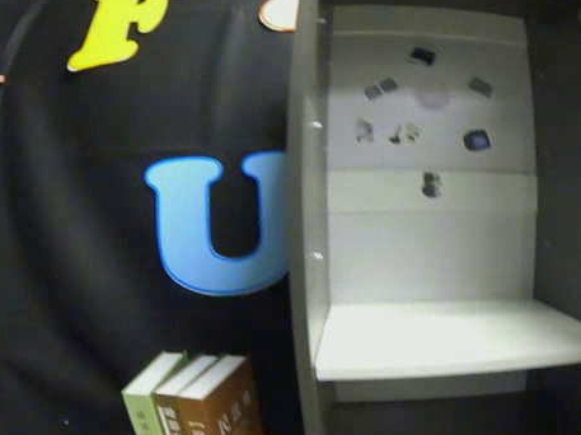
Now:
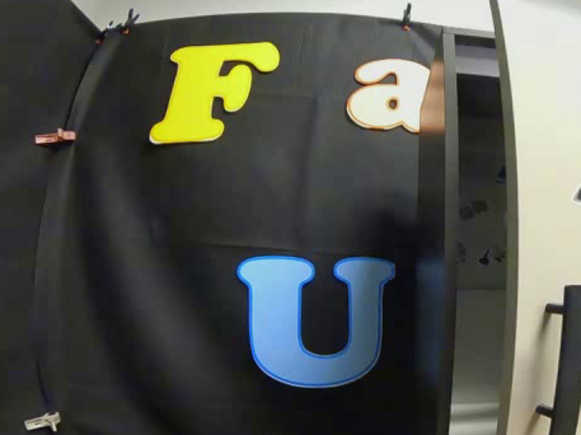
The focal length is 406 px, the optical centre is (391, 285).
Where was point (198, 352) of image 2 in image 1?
[112, 270]
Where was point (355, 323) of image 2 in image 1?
[266, 221]
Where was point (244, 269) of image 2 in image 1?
[152, 173]
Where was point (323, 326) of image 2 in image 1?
[232, 225]
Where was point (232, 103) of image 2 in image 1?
[146, 25]
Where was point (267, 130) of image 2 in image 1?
[179, 44]
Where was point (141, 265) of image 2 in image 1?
[58, 187]
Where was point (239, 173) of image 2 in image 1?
[150, 86]
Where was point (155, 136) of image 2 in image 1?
[73, 65]
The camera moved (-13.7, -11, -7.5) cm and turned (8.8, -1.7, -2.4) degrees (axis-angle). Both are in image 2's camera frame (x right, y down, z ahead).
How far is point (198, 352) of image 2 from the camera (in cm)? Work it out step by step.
Match in image 1: (112, 270)
Lens distortion: too large to triangulate
Depth ≈ 75.7 cm
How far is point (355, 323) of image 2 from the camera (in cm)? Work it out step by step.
Match in image 1: (266, 221)
Lens distortion: too large to triangulate
Depth ≈ 84.2 cm
